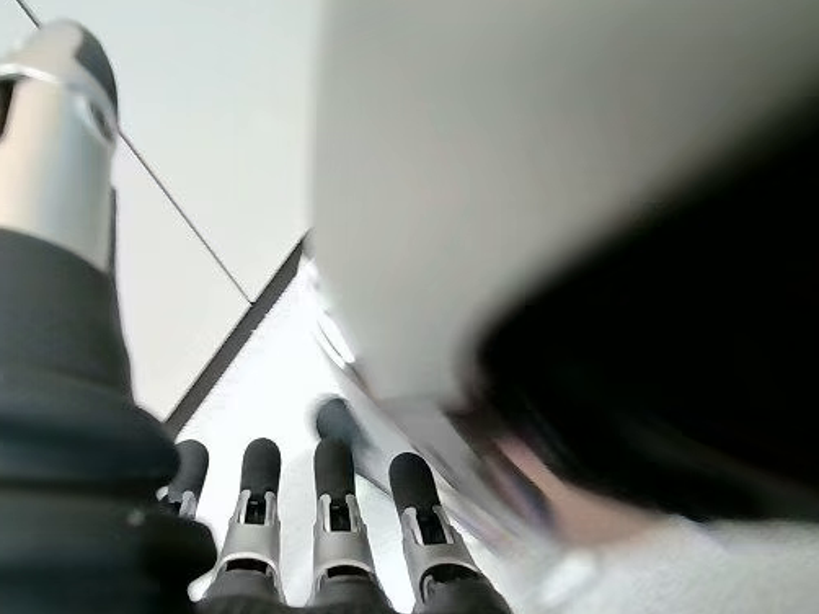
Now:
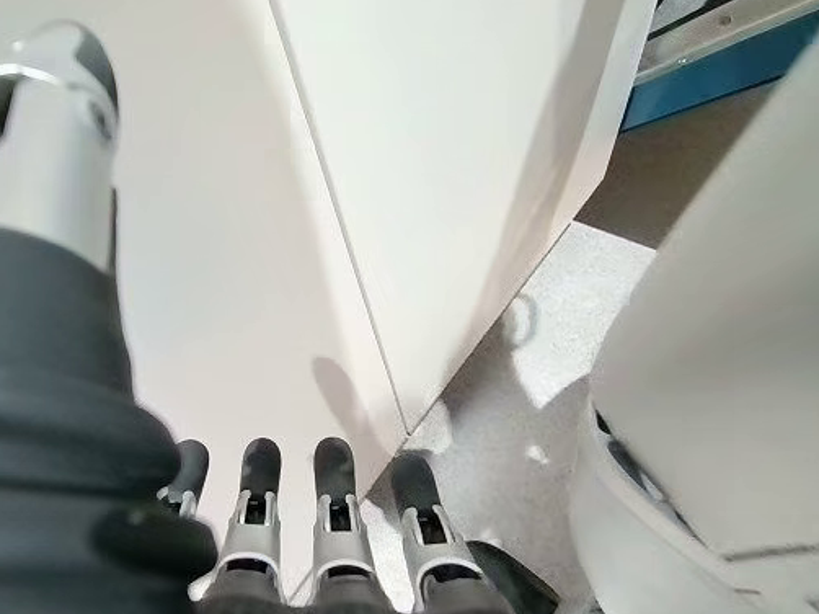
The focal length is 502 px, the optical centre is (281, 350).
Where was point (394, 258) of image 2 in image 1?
[168, 133]
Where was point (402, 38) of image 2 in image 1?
out of view
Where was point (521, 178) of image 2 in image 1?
[302, 71]
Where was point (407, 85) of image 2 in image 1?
out of view
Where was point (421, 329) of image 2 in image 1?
[230, 208]
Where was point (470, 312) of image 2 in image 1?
[288, 199]
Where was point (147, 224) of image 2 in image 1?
out of view
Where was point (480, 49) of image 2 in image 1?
out of view
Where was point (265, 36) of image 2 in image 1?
out of view
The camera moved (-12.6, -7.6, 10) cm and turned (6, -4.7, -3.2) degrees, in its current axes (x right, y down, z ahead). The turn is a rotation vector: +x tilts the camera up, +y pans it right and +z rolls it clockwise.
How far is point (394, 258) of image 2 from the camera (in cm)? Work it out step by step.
In image 1: (168, 133)
Lens distortion: small
Corrected for the turn = (168, 133) rotated by (-6, 4.7, 3.2) degrees = (224, 191)
Shift in x = 224 - 394 = -170 px
Pixels from centre = 224 - 281 = -57 px
Depth = (focal length * move right - pixels from centre * move ahead) / shift = (502 * (-12.6) - (-57) * 10) / (-170) = (-6325.2 - (-570)) / (-170) = -5755.2 / (-170) = 33.9 cm
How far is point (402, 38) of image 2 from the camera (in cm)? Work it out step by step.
In image 1: out of view, so can't triangulate
Depth ≈ 24.6 cm
